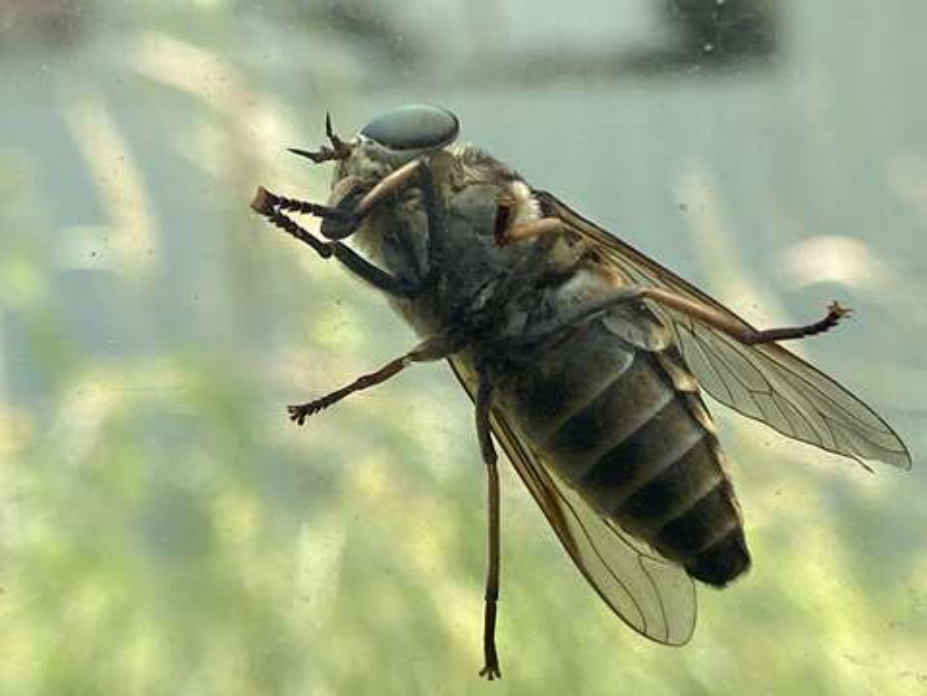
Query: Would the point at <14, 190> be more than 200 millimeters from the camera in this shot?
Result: no
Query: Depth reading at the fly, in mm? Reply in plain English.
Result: 95 millimeters from the camera.
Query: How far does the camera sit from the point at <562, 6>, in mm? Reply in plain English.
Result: Approximately 131 millimeters.
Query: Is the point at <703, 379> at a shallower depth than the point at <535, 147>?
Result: yes
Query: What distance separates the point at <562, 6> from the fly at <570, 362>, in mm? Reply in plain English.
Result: Best guess: 40 millimeters.
